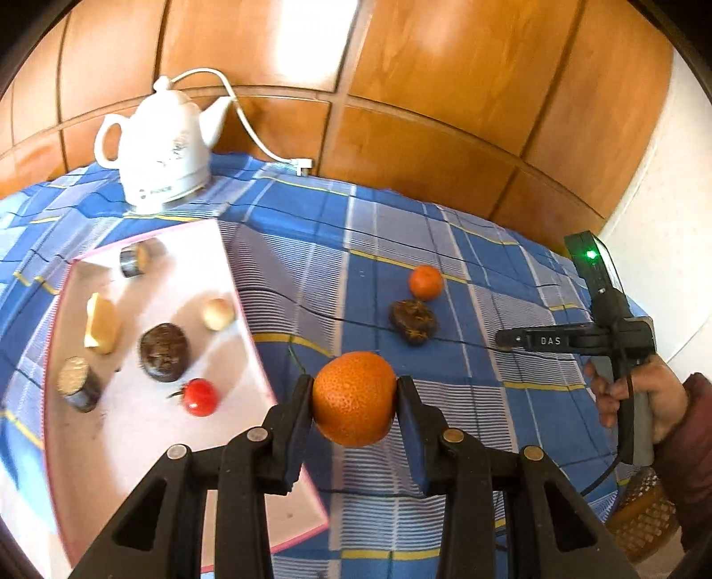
If the white kettle were pulled directly toward the large orange located at 354,389, would it move to the left or right in the image?
A. right
B. left
Answer: A
If both were identical tools, which would look smaller to this wrist camera, the white kettle or the large orange located at 354,389?
A. the large orange
B. the white kettle
Answer: B
After a horizontal flip of the image, would the white kettle sit on the right side of the large orange located at 354,389?
A. no
B. yes
Answer: B
